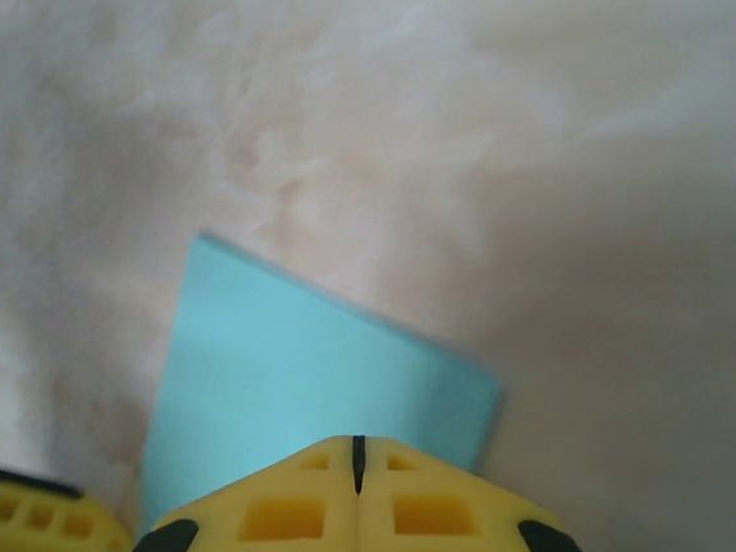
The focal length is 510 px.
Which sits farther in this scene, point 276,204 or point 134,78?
point 134,78

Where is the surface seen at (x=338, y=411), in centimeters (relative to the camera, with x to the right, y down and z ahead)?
(-0.7, 3.1, 11.7)

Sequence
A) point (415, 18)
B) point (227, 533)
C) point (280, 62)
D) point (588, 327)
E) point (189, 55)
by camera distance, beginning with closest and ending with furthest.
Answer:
1. point (227, 533)
2. point (588, 327)
3. point (415, 18)
4. point (280, 62)
5. point (189, 55)

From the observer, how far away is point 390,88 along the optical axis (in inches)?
4.32

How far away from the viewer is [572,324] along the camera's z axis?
0.286 feet

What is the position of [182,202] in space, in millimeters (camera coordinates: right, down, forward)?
(-57, -22, 155)

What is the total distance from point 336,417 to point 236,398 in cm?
3.6

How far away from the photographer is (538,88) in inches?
3.57

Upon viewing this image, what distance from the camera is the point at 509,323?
0.307 ft

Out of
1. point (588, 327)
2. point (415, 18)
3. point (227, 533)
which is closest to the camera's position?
point (227, 533)

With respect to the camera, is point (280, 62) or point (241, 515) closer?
point (241, 515)

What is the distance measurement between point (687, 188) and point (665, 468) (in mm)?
43

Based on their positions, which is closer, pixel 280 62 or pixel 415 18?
pixel 415 18

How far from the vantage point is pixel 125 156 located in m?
0.18

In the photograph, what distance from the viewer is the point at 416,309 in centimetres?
10.5

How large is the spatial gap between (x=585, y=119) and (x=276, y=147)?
0.246 ft

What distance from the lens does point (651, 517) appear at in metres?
0.08

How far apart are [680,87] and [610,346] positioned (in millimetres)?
42

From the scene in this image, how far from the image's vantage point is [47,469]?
0.21m

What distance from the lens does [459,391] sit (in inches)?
3.91

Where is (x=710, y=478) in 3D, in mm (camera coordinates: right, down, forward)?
(50, 30, 75)

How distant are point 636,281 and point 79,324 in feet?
0.63

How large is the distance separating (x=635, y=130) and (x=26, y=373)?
0.830ft
